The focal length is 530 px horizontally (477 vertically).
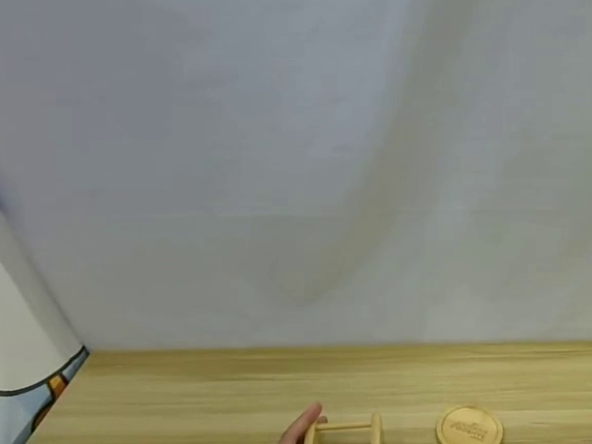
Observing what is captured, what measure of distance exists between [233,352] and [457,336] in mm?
326

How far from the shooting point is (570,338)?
26.48 inches

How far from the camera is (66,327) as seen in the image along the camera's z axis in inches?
32.68

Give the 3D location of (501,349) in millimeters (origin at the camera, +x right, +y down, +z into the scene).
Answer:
(284, 197, 683)

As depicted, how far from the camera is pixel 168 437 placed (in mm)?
682

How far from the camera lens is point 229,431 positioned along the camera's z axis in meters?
0.672

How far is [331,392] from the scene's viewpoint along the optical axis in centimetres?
68.7

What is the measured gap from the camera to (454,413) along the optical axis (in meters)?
0.600

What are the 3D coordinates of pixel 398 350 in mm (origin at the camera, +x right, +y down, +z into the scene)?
(146, 204, 732)

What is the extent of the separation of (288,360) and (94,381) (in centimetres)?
26.7

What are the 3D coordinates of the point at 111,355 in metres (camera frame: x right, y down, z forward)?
(-0.261, 0.218, 0.840)

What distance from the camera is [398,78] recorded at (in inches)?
22.57

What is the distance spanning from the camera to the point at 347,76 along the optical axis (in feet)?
1.922

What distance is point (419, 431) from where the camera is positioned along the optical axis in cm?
59.6
